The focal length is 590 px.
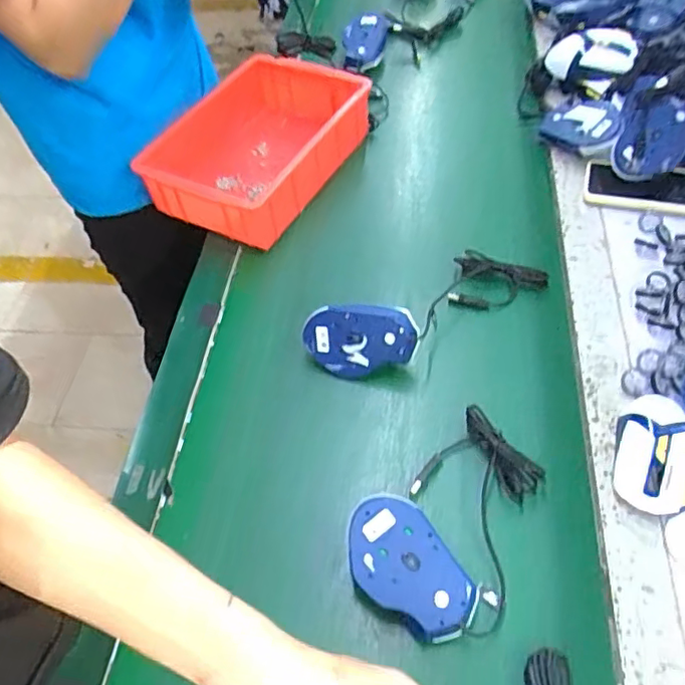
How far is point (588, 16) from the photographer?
886mm

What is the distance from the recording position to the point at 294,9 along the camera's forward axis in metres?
1.428

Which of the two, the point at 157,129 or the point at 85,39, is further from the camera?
the point at 157,129

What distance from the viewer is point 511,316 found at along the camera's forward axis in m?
0.652

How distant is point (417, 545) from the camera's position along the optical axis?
0.473 metres

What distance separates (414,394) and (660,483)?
23.9 centimetres

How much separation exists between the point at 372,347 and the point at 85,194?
458mm

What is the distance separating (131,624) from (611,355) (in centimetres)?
50.3

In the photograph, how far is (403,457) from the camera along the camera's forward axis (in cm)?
56.5

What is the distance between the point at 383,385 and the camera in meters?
0.625

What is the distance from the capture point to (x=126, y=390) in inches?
64.42

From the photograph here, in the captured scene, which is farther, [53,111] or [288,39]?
[288,39]

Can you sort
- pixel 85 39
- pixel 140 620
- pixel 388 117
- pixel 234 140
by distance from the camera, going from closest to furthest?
pixel 140 620, pixel 85 39, pixel 388 117, pixel 234 140

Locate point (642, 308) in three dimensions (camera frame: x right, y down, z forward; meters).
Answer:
(0.319, -0.036, 0.622)

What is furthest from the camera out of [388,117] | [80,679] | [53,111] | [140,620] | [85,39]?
[388,117]

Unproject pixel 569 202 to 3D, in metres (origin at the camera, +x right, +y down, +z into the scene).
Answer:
(0.287, -0.177, 0.739)

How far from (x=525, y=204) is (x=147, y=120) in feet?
1.645

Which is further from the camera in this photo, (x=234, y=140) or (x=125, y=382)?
(x=125, y=382)

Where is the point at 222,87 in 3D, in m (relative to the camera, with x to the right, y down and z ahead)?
(-0.181, -0.384, 0.882)

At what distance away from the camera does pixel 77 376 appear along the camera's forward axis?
5.413 feet

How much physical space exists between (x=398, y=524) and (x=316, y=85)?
65.2 centimetres

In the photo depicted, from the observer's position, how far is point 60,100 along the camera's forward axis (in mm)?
670

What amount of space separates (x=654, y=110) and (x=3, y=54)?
2.481 feet
